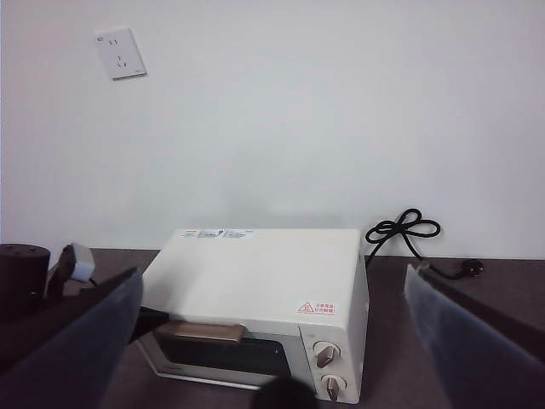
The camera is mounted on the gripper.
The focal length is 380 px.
the oven at (272, 298) lateral offset: 0.3 inches left
